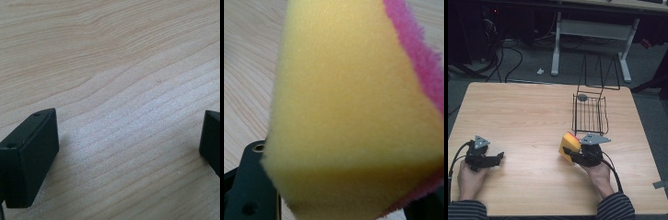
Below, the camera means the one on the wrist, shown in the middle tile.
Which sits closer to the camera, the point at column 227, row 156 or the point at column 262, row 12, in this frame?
The point at column 227, row 156
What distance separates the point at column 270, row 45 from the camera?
284 millimetres
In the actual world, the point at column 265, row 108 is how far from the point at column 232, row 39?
168 millimetres
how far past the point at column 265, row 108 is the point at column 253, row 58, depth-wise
60 millimetres
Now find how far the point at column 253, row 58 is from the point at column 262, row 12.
145 millimetres
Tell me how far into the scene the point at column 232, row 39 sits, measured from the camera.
299 millimetres
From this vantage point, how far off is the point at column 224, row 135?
184 millimetres
